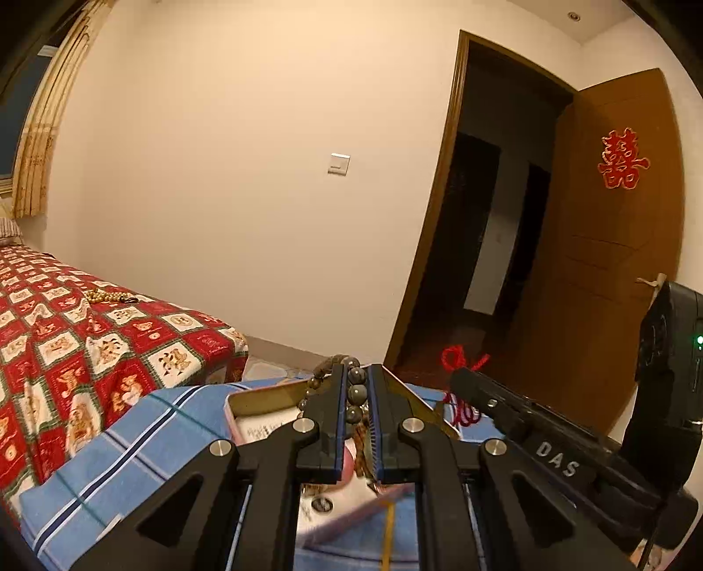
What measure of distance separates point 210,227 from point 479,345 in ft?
8.63

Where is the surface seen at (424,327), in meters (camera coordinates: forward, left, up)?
(2.532, -0.675, -0.235)

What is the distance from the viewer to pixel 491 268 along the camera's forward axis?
2.85 metres

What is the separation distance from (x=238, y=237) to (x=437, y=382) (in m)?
1.43

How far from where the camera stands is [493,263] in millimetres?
2826

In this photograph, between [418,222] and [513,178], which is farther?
[513,178]

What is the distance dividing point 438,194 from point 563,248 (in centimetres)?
78.1

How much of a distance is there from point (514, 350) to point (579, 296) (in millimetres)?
606

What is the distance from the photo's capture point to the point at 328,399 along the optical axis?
0.299ft

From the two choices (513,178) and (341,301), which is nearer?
(341,301)

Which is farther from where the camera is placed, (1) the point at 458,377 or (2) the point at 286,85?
(2) the point at 286,85

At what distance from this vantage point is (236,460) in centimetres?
6.1

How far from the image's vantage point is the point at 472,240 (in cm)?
274.0

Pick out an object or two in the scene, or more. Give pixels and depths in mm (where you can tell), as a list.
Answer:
- red patterned cover (66, 343)
- open pink tin (246, 402): 244 mm
- open wooden door (615, 264)
- gold chain (110, 297)
- dark bead bracelet (356, 393)
- red cord (465, 415)

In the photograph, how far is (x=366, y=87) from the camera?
98.3cm

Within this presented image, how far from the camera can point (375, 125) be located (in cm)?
104.9

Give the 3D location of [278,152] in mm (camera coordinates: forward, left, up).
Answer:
(1096, 357, 707)

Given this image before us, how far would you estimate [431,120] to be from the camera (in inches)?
40.33
